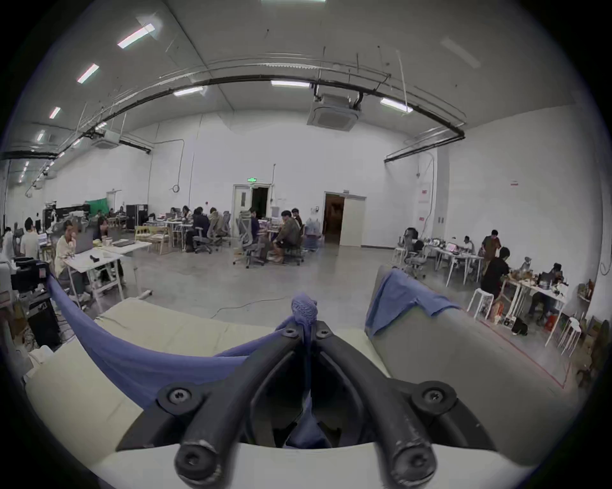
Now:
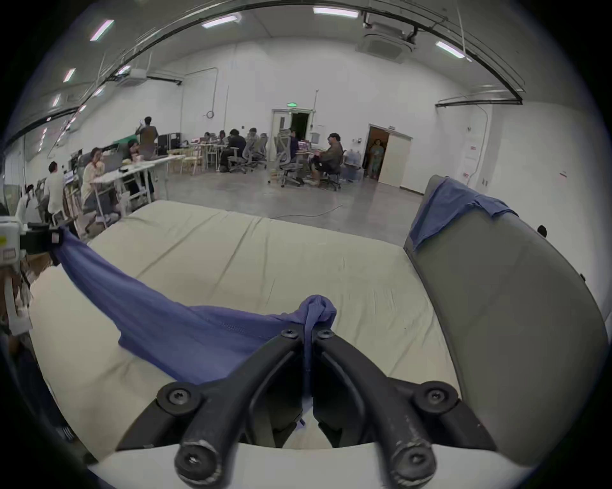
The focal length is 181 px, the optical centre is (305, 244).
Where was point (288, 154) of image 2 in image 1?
[250, 235]
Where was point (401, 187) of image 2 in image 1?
[362, 246]
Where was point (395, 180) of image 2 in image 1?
[355, 241]
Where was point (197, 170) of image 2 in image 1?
[164, 248]
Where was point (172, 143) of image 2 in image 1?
[140, 215]
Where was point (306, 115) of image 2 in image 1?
[265, 189]
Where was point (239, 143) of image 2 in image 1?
[203, 223]
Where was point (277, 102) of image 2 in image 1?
[238, 177]
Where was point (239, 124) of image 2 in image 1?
[203, 200]
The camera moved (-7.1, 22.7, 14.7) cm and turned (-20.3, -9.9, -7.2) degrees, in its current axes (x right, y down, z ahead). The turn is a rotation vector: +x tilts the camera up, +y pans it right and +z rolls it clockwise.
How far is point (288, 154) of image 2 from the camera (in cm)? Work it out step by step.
In image 1: (250, 235)
Lens distortion: too large to triangulate
Depth: about 321.6 cm
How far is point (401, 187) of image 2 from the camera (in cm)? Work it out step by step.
In image 1: (362, 246)
Lens distortion: too large to triangulate
Depth: about 618.6 cm
